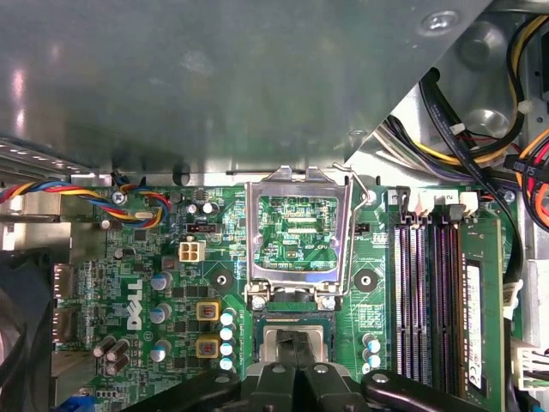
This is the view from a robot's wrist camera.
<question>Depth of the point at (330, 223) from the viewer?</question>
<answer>18.0 centimeters</answer>
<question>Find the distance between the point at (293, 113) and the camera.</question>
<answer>9.6 centimeters</answer>
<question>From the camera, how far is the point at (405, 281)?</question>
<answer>17.5 centimeters</answer>
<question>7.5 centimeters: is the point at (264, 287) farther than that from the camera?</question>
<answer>yes</answer>
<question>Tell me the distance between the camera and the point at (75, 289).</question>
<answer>18.0 centimeters</answer>
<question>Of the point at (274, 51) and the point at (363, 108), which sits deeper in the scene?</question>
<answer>the point at (363, 108)</answer>
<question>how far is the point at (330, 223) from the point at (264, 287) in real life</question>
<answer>4.8 centimeters</answer>
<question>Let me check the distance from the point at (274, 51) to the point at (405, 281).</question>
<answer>14.7 centimeters</answer>
